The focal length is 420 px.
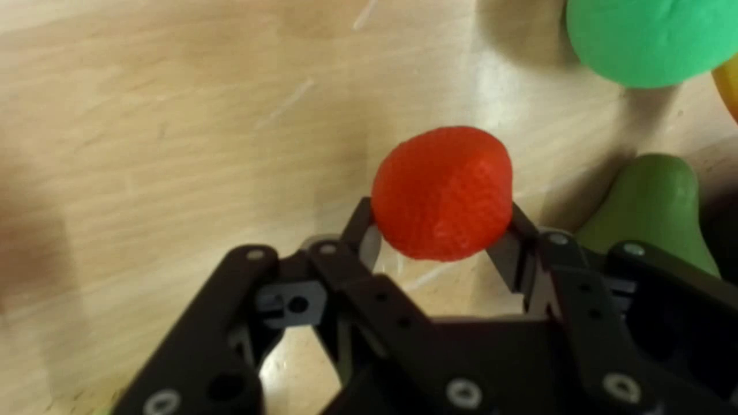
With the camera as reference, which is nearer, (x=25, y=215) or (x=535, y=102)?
(x=25, y=215)

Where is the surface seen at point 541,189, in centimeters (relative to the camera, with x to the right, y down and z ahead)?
(7.9, -0.9, 19.5)

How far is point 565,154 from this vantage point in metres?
0.192

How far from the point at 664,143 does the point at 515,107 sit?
0.285ft

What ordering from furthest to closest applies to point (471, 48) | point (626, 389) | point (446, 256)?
point (471, 48)
point (446, 256)
point (626, 389)

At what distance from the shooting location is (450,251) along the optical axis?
0.130m

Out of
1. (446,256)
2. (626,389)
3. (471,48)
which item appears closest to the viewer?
(626,389)

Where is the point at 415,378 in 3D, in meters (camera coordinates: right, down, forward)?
(0.008, 0.028, 0.070)

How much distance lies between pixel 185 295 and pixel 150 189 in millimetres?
45

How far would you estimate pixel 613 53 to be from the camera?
0.143 m

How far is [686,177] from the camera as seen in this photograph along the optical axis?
0.189 metres

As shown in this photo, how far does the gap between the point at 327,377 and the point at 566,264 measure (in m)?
0.135

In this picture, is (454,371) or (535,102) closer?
(454,371)

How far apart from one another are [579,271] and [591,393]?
0.039 m

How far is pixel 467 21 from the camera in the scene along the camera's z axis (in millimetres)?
160

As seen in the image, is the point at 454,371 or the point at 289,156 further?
the point at 289,156

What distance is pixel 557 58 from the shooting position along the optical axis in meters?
0.174

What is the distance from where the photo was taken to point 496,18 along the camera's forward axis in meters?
0.162

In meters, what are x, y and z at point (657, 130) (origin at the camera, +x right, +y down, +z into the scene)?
(0.136, -0.037, 0.200)

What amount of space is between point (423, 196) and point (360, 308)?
4.8cm

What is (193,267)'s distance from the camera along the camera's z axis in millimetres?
164

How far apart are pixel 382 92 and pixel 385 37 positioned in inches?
0.76

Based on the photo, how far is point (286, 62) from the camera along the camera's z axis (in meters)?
0.148
